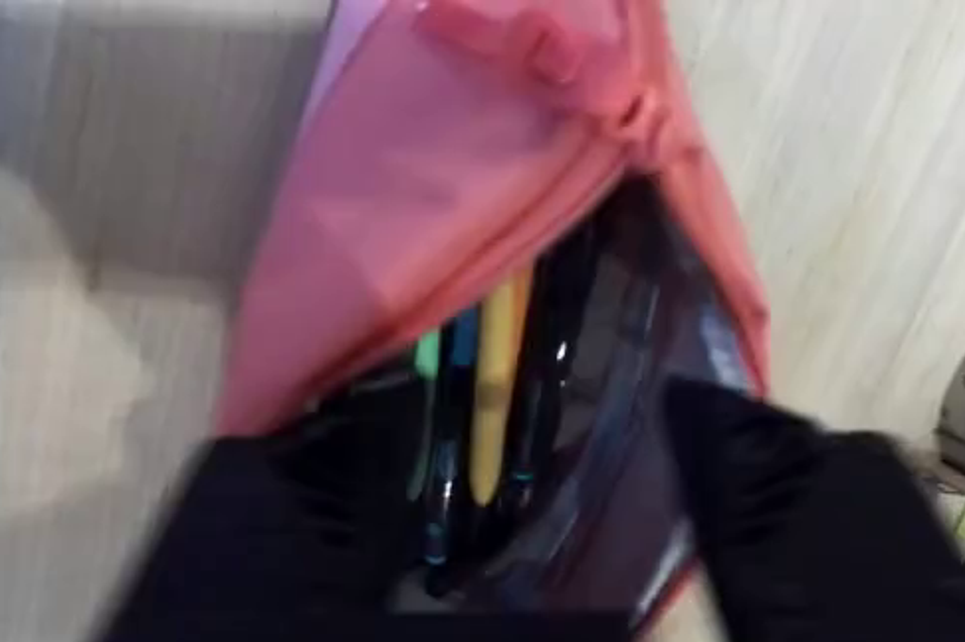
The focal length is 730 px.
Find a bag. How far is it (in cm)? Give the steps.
Position in the image: (500, 131)
Endpoints: (275, 204), (765, 365)
Size in pixels = √((765 - 275)² + (365 - 204)²) = 516 px
Actual size ≈ 13.5 cm
Distance = focal length · actual size / size in pixels = 730 · 13.5 / 516 = 19.1 cm
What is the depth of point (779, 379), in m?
0.34
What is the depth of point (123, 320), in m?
0.20
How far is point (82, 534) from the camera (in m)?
0.22
